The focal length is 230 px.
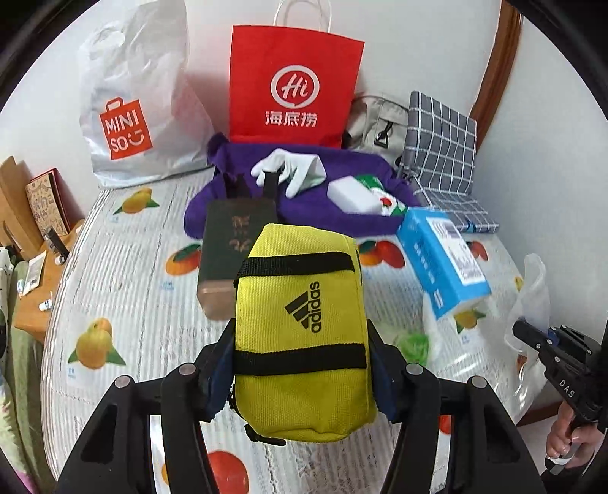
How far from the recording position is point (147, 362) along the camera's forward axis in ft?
0.61

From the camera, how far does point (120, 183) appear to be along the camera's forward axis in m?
0.32

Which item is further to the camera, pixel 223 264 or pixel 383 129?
pixel 383 129

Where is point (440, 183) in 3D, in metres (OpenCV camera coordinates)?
(0.330, -0.191, 0.456)

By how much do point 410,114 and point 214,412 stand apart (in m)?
0.52

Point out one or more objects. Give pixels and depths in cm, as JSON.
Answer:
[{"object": "black logo", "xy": [297, 303], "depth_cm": 10.3}]

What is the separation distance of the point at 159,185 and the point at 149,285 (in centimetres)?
20.4

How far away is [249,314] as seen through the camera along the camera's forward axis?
0.330 ft

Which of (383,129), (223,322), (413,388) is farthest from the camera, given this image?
(383,129)

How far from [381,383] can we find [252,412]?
5.4 cm

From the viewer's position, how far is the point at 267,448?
0.522 ft

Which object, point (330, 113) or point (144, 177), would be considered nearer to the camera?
point (144, 177)

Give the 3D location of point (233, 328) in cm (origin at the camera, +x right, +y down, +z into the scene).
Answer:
(-3.0, 2.9, 10.1)

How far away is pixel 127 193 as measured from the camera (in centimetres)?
31.8

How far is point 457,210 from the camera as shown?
410 mm

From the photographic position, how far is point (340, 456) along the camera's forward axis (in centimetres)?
16.2

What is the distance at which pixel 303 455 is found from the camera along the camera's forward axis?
0.16 m

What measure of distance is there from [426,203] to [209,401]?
0.44 meters
